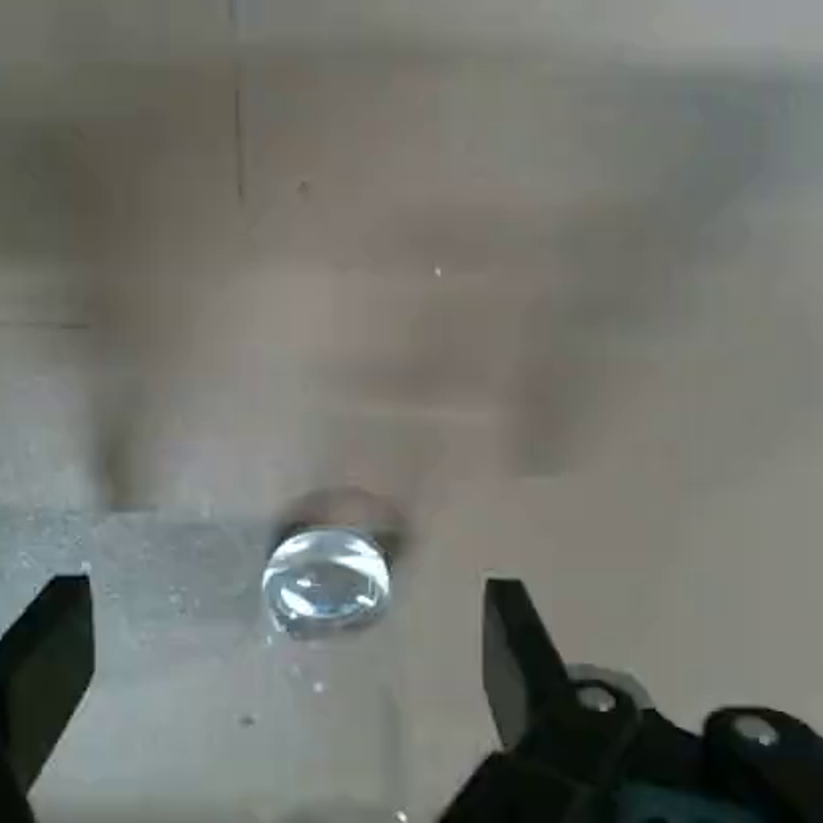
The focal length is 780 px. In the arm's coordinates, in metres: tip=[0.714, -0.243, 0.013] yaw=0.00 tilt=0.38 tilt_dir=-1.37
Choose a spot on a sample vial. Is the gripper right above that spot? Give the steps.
Sample vial: at (323, 578)
Spot straight below the gripper: (290, 566)
Gap right in the image ≈ 0.007 m
Gap up in the image ≈ -0.004 m
Image right, in the arm's axes = (cos(yaw), sin(yaw)) = (cos(0.00), sin(0.00)) = (1.000, 0.000)
Image up, in the arm's axes = (-sin(yaw), cos(yaw)) = (0.000, 1.000)
Move = gap right × image right + gap up × image up = 0.007 × (1.000, 0.000) + (-0.004) × (0.000, 1.000) = (0.007, -0.004) m
Target = tip + move = (0.714, -0.243) + (0.007, -0.004) = (0.721, -0.247) m
Distance to move = √(0.007² + (-0.004)²) = 0.008 m
Lined up (within 0.02 m)? 0.008 < 0.02, so yes
